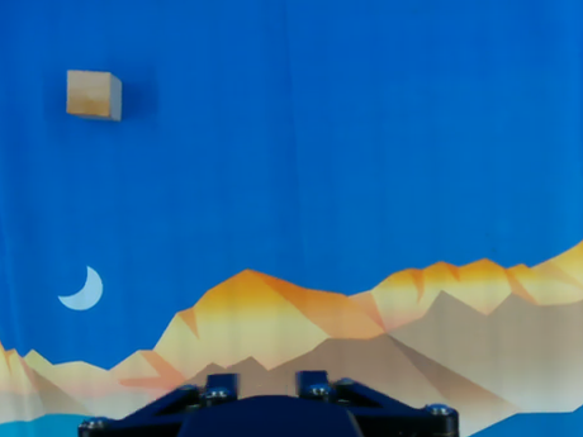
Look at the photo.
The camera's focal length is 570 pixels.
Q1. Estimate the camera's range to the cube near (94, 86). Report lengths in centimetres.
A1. about 41.1 cm

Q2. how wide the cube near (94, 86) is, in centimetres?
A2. about 3.7 cm

